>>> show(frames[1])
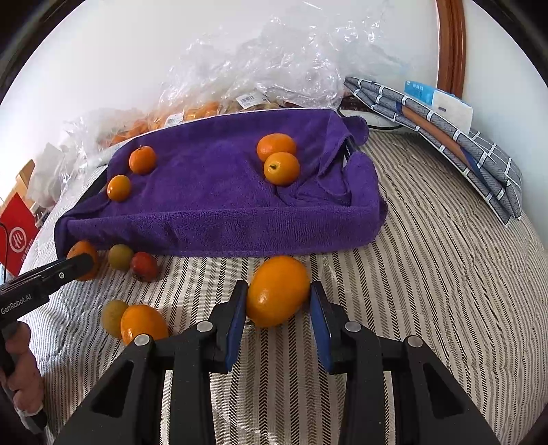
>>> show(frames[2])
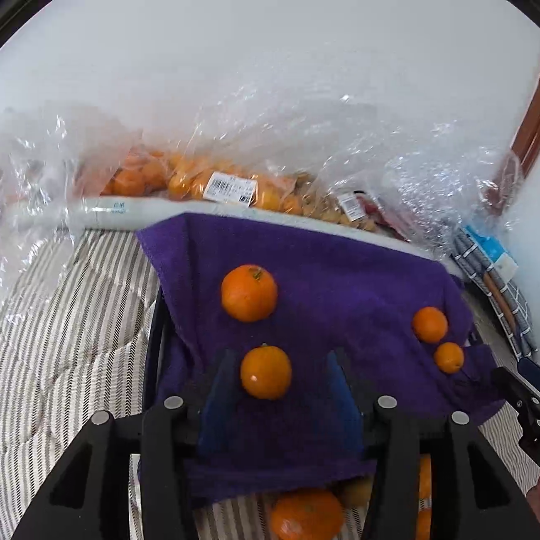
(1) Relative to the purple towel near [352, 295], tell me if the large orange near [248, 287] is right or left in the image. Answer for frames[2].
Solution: left
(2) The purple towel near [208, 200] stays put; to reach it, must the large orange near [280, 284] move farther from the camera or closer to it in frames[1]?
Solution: farther
